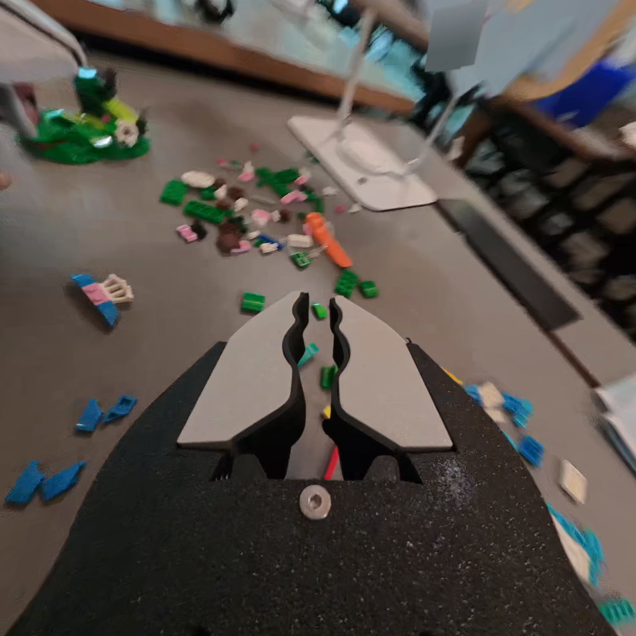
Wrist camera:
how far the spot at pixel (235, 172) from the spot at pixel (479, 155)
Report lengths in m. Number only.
2.953
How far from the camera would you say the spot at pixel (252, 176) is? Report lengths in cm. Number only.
31.0
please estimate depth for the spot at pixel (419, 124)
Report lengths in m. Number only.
1.777
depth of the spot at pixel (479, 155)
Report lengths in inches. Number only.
95.8
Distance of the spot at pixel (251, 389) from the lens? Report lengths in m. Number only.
0.076
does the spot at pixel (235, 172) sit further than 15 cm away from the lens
Yes
